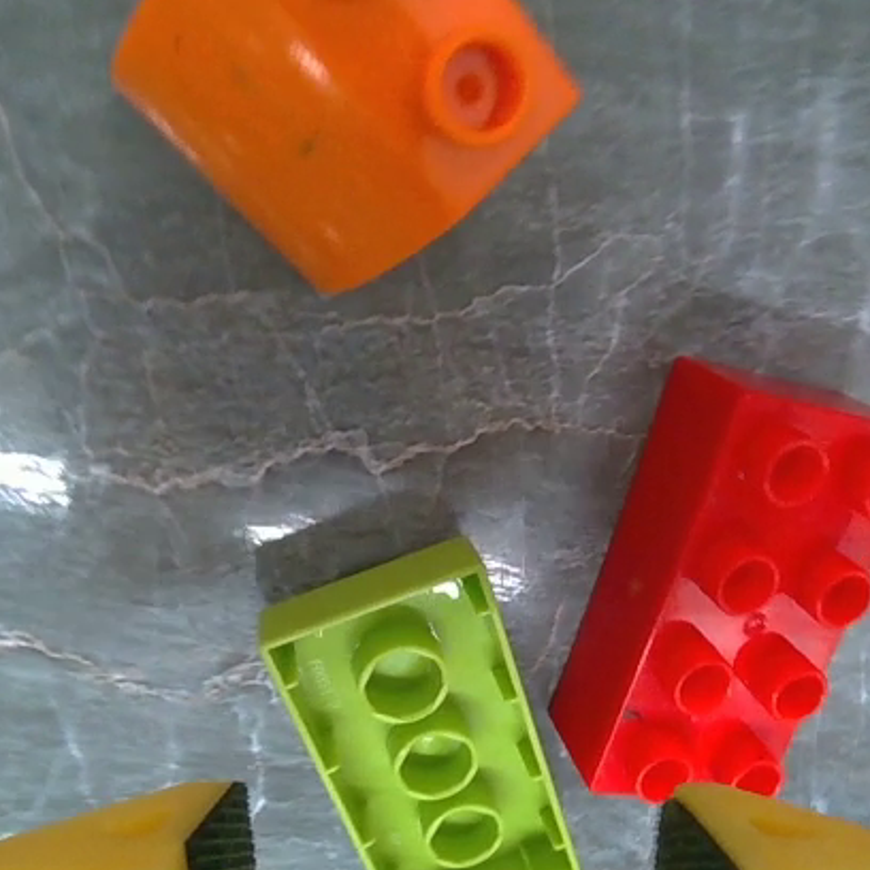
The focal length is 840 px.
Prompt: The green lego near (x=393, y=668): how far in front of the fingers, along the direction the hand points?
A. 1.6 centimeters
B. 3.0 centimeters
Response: B.

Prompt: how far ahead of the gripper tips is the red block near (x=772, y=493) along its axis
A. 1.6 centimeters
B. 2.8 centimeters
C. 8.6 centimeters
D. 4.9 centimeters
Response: B.

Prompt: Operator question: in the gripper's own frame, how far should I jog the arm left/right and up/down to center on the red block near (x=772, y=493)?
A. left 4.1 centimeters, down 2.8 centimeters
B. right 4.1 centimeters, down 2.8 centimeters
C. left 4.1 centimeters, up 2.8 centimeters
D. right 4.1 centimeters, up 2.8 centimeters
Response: D.

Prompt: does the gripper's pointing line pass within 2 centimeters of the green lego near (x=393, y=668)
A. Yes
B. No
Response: A.

